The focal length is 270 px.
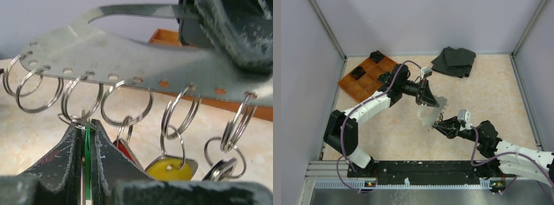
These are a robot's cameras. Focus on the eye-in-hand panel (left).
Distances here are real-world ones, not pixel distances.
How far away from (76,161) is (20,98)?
19.04 inches

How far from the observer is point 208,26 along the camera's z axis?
0.476 feet

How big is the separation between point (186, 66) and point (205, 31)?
4.1cm

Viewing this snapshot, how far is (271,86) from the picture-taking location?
0.107 m

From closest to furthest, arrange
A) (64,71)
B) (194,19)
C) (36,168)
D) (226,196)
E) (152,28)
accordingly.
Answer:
(226,196), (36,168), (64,71), (194,19), (152,28)

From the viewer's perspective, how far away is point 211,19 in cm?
13.9

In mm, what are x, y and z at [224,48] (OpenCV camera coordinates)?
(39, -25, 126)

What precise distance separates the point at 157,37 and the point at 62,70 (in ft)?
2.239

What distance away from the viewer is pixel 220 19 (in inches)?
5.05

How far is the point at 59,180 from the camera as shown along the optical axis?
0.071 m

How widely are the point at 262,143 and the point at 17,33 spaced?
0.624 m

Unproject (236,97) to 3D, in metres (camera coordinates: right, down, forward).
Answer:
(0.035, -0.002, 0.102)

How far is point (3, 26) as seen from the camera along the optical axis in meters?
0.650

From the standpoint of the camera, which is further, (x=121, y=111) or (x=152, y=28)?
(x=152, y=28)

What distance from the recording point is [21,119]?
1.563 ft

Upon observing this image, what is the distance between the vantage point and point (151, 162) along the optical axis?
1.375 ft

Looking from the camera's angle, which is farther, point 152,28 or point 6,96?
point 152,28

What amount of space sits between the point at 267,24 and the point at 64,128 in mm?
402

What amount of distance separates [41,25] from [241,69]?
67.9 cm

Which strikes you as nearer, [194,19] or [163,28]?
[194,19]

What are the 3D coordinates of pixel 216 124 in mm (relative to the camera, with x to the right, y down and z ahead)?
(149, 41, 534)

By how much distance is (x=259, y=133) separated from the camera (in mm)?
529

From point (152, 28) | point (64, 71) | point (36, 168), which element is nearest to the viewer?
point (36, 168)
